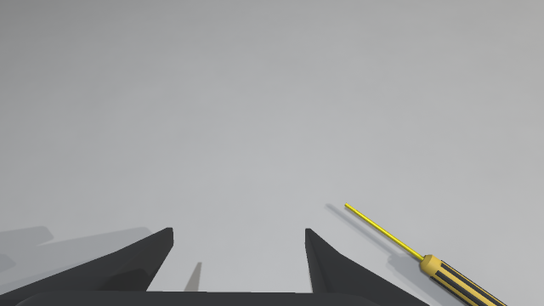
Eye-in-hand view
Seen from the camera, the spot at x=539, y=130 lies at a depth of 263 mm.
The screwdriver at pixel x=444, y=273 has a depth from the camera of 195 mm.
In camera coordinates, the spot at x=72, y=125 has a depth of 318 mm.
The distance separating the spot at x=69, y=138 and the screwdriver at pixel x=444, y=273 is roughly 378 mm.
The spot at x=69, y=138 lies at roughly 307 mm from the camera.
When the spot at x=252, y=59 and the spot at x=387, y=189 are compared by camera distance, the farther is the spot at x=252, y=59.
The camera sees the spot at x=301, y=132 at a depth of 286 mm.
